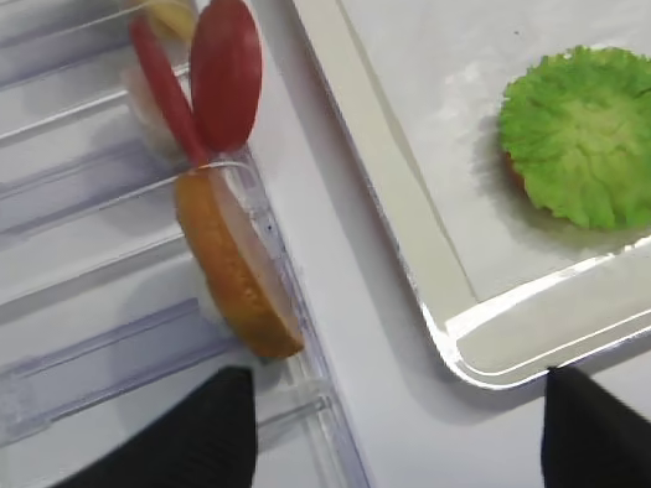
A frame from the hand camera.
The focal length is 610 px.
> For a grab at the centre of this view, which way would the grab be too far relative to the red tomato slice near x=227, y=48, right or left?
right
> On which side should I place a label so it sits over the red tomato slice near x=227, y=48, left or right?
left
